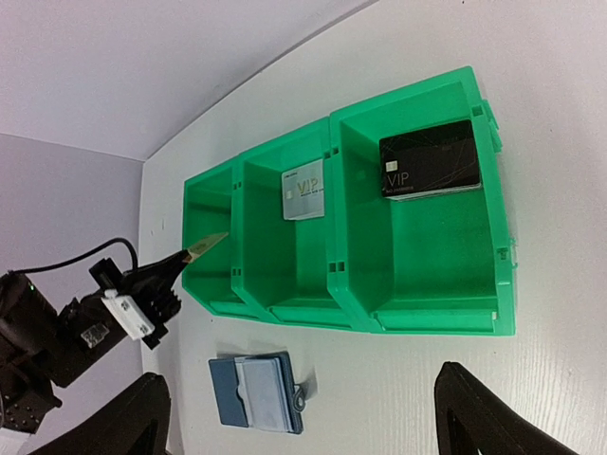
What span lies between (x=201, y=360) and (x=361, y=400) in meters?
0.309

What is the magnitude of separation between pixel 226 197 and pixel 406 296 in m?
0.284

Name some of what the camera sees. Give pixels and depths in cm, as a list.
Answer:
- silver-grey card [303,190]: 34.2 cm
- held card [207,244]: 34.2 cm
- holder [256,391]: 38.6 cm
- black card [430,159]: 24.7 cm

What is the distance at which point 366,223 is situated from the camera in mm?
258

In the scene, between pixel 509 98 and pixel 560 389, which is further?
pixel 509 98

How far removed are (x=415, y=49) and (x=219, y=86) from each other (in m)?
0.351

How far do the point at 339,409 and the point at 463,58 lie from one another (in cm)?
37.8

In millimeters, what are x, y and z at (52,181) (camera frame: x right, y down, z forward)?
(-563, -107, 601)

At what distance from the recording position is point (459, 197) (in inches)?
9.89

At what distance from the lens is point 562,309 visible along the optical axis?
0.184 meters

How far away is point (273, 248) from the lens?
34.7cm

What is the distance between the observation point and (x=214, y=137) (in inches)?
21.03

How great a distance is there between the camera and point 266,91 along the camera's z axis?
1.470ft

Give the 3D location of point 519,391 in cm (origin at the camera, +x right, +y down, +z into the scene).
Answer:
(17.8, 13.0, 19.6)

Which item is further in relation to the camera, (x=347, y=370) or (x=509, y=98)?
(x=347, y=370)

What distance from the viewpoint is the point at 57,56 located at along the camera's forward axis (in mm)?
349

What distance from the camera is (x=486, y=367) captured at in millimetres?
220

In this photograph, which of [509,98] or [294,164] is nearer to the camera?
[509,98]
